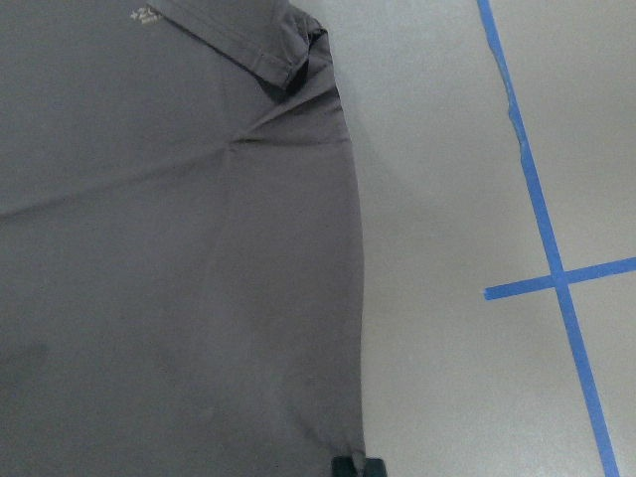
<question>Are the camera and the shirt at (180, 249) separated by more than 9.5 inches?</question>
<answer>Yes</answer>
<question>Now find how far the shirt at (180, 249) is from pixel (391, 162). Give it in inches. A rough figure will do. Digits only.</question>
<answer>7</answer>
<question>I want to know how far pixel (546, 330) is from pixel (505, 219). Give it in inches. A rough figure will do. Digits only.</question>
<answer>4</answer>
<question>Find the distance between pixel (267, 56) and the camera. Give it in inches. A rough figure will do. Digits only.</question>
<answer>16</answer>
<question>Along the viewing direction, how far away is pixel (399, 459) in inches? A rough figure will do. Digits only.</question>
<answer>14</answer>
